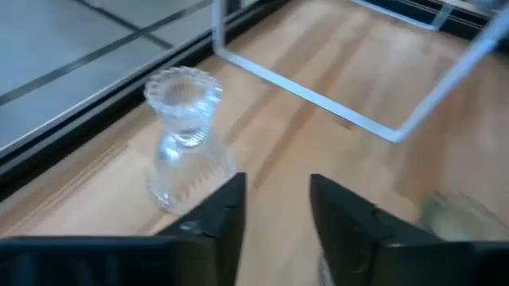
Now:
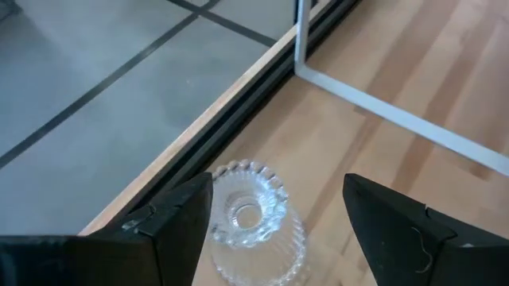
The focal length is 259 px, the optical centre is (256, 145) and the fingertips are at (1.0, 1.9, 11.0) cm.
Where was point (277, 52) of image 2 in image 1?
[197, 36]
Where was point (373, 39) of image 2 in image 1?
[280, 38]
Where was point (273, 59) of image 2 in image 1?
[193, 39]
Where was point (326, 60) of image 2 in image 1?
[241, 47]
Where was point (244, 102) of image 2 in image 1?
[165, 66]
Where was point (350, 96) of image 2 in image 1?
[258, 72]
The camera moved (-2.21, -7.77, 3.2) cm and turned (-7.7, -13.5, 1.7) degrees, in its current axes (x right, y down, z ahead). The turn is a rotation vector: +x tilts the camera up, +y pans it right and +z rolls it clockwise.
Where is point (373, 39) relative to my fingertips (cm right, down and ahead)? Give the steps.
In image 1: (280, 38)
Lens distortion: small
With the camera's turn undone = (280, 38) rotated by (7.7, 13.5, -1.7) degrees = (344, -14)
Disparity in y = -14 - 39 = -53 px
Pixels from centre = -14 - 145 = -159 px
Depth = (focal length · move down - pixels from centre · move ahead) / disparity = (259 · (-7.77) - (-159) · 3.2) / (-53) = (-2012.43 - (-508.8)) / (-53) = -1503.63 / (-53) = 28.4 cm
Right of the camera ≈ 13.0 cm
Down from the camera ≈ -11.8 cm
From the fingertips = (right, down, depth) - fingertips = (13.0, -11.8, 28.4) - (1.0, 1.9, 11.0) = (12.0, -13.7, 17.4) cm
Would closing now pinch that exact spot? no
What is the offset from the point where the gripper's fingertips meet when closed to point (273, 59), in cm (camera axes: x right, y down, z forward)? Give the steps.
In image 1: (193, 39)
Lens distortion: small
With the camera's turn undone = (193, 39) rotated by (7.7, 13.5, -1.7) degrees = (250, 1)
Disparity in y = 1 - 59 = -58 px
Pixels from centre = 1 - 145 = -144 px
Depth = (focal length · move down - pixels from centre · move ahead) / disparity = (259 · (-7.77) - (-144) · 3.2) / (-58) = (-2012.43 - (-460.8)) / (-58) = -1551.63 / (-58) = 26.8 cm
Right of the camera = (x - centre x) · depth / focal length = (273 - 256) · 26.8 / 259 = 1.8 cm
Down from the camera = (y - centre y) · depth / focal length = (59 - 145) · 26.8 / 259 = -8.9 cm
From the fingertips = (right, down, depth) - fingertips = (1.8, -8.9, 26.8) - (1.0, 1.9, 11.0) = (0.8, -10.8, 15.8) cm
Would closing now pinch that exact spot? no
